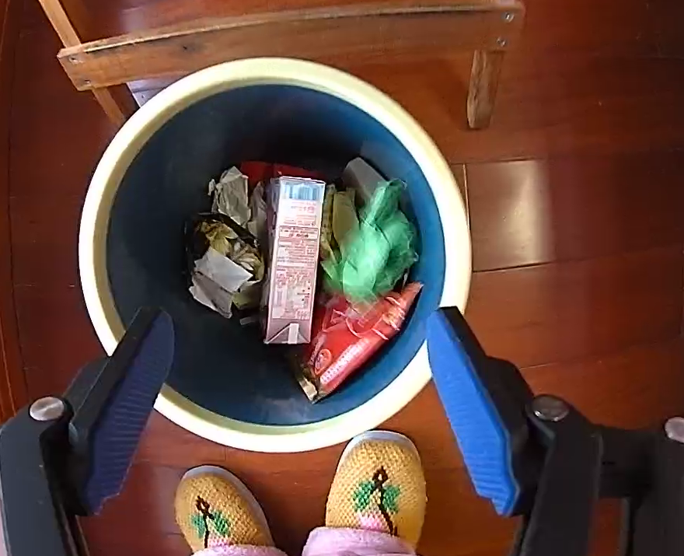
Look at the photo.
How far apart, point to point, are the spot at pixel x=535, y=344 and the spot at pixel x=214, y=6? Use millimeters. 586
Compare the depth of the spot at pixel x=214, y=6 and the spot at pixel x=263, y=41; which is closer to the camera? spot at pixel x=263, y=41
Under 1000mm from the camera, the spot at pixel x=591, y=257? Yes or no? yes
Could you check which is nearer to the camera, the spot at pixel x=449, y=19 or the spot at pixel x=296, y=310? spot at pixel x=449, y=19
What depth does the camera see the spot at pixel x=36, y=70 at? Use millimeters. 532
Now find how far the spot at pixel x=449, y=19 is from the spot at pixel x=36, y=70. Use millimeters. 568
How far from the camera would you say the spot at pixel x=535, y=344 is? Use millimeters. 551
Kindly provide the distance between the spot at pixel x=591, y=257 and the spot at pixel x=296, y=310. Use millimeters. 370
